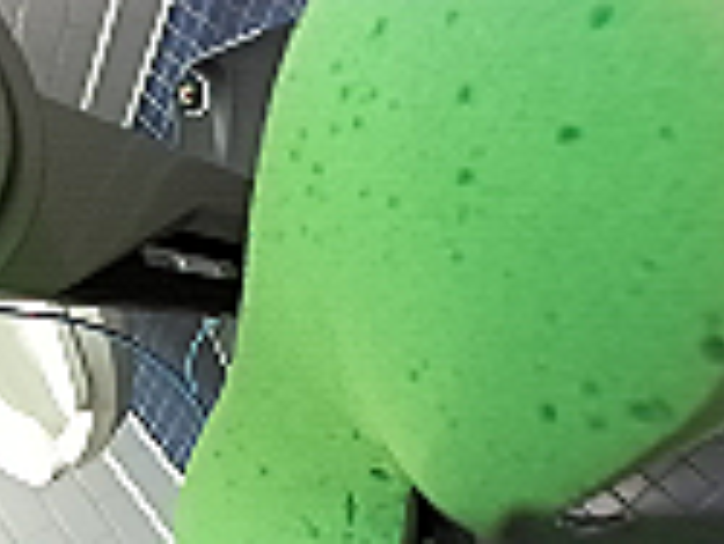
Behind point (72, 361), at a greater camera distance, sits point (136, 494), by 508mm.
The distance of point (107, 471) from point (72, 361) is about 690mm.
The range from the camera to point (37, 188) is 155mm.
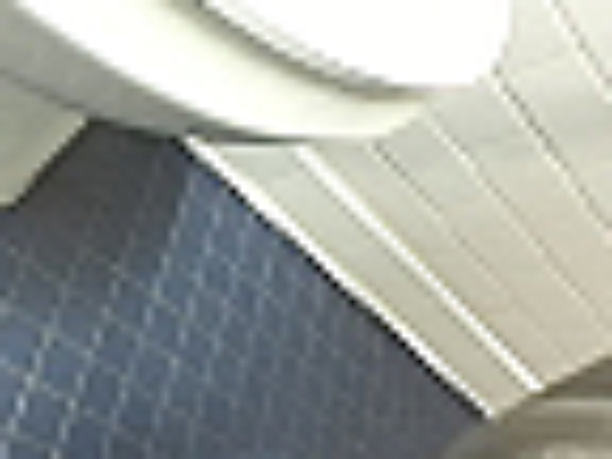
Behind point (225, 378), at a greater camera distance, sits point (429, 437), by 306mm.
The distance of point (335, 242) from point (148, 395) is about 295mm.
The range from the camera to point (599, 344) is 1009mm.
